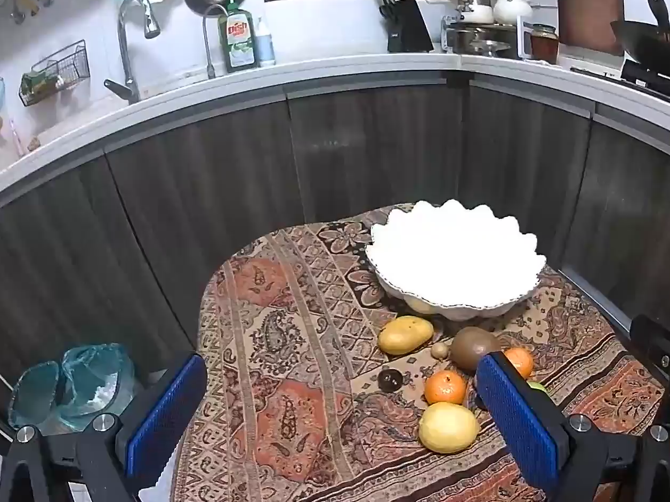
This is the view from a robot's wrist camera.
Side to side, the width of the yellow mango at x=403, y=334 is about 47 millimeters.
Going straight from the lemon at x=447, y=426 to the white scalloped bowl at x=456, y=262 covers 324 millimeters.
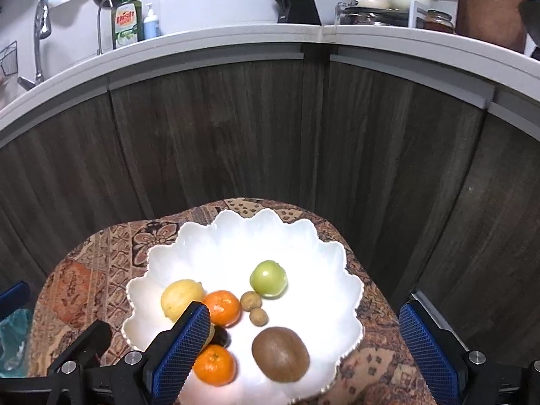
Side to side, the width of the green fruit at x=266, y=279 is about 45 millimeters.
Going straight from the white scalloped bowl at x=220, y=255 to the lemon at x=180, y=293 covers 102 millimeters.
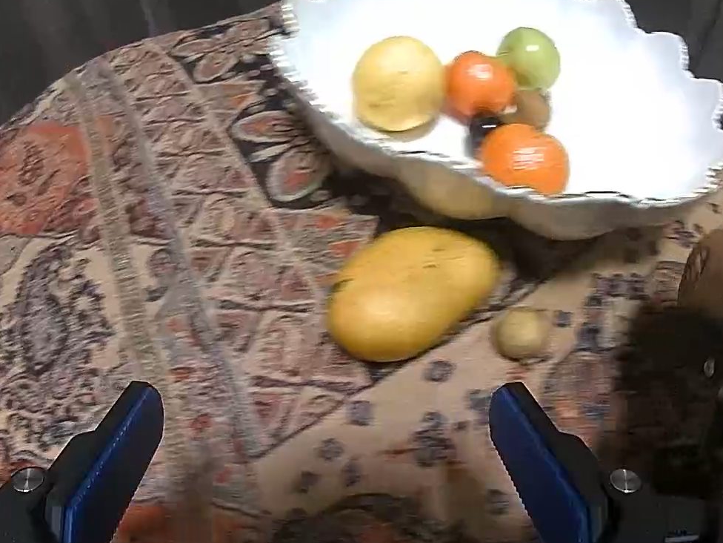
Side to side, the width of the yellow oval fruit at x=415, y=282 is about 47 millimeters.
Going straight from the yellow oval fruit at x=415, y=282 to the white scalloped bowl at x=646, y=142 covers 206 millimeters.
